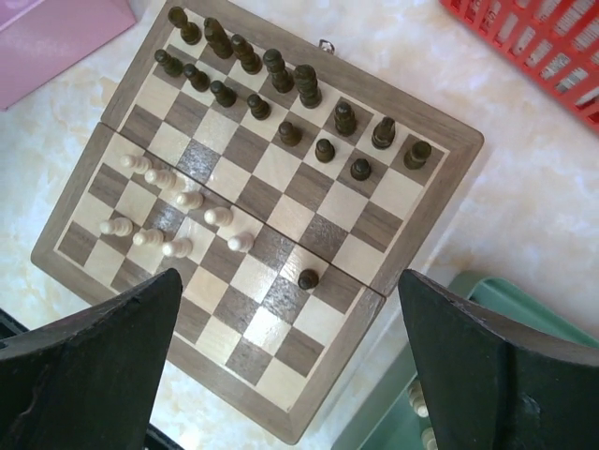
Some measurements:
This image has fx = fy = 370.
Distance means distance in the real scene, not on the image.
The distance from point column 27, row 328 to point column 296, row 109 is 0.337 metres.
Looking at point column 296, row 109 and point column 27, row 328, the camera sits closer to point column 296, row 109.
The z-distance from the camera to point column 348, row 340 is 0.286 metres.
